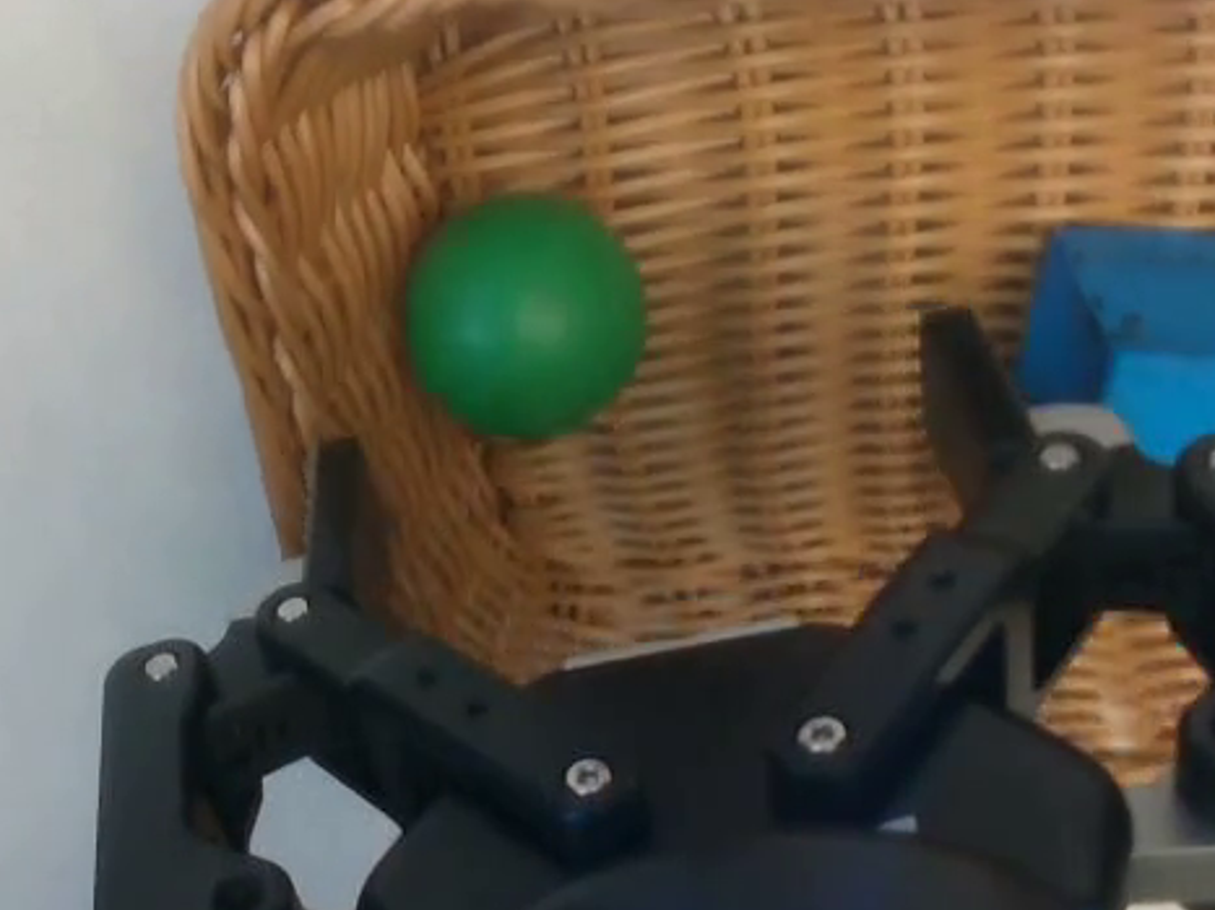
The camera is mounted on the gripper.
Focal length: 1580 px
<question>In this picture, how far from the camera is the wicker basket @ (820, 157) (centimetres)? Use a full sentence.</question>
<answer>The wicker basket @ (820, 157) has a depth from the camera of 29.0 cm.</answer>
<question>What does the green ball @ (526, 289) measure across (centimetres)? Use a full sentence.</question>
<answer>The width of the green ball @ (526, 289) is 4.3 cm.</answer>
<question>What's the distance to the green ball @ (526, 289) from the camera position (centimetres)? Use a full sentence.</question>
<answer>The camera is separated from the green ball @ (526, 289) by 27.7 cm.</answer>
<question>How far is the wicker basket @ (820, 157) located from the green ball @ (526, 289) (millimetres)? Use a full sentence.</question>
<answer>As the crow flies, the wicker basket @ (820, 157) to the green ball @ (526, 289) is 62 mm.</answer>
